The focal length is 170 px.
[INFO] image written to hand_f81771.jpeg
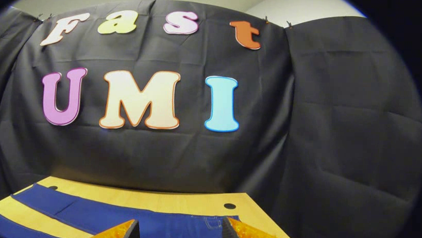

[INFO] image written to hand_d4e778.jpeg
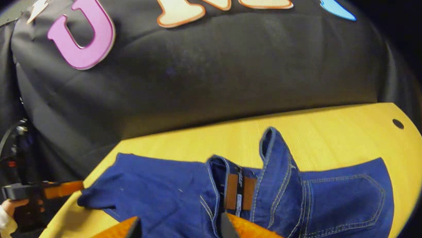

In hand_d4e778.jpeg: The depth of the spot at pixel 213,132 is 47.4 centimetres.
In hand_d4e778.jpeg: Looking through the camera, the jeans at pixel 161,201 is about 24.7 centimetres away.
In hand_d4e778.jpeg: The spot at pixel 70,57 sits 38.0 centimetres from the camera.
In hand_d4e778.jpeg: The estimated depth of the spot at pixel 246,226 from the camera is 10.0 centimetres.
